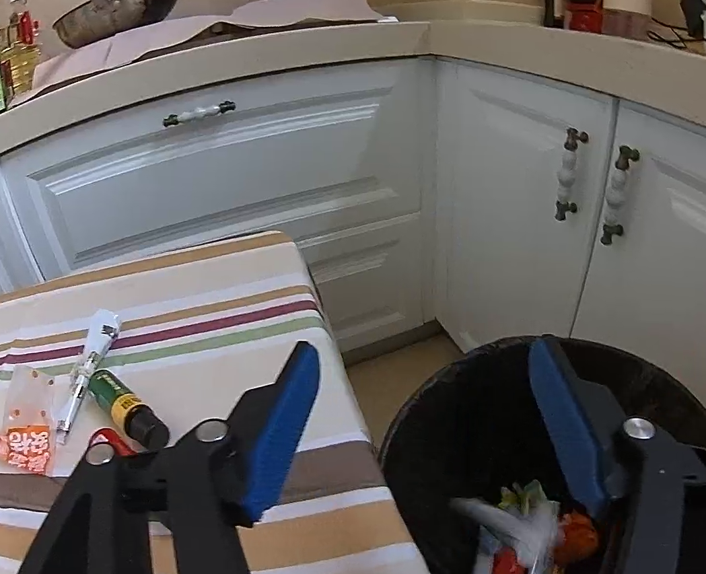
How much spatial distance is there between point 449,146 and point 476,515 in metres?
0.600

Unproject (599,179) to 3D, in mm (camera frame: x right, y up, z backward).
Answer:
(279, 120, -398)

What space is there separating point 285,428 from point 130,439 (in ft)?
0.586

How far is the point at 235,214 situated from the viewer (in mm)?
701

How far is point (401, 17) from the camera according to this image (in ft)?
2.969

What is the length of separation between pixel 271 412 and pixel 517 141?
54.9 cm

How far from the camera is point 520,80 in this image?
0.468m

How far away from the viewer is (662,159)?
0.310m

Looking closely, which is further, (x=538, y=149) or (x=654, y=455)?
(x=538, y=149)

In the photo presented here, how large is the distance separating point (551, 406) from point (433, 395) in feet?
0.724

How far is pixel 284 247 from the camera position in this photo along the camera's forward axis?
1.219 ft

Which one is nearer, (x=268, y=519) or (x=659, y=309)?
(x=268, y=519)

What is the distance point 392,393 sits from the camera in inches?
37.54

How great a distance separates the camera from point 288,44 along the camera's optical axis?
0.549m

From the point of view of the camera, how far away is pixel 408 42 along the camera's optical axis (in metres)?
0.600

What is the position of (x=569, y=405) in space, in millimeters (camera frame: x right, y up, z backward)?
(48, -28, -82)

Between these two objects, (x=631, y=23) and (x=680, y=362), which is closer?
(x=680, y=362)
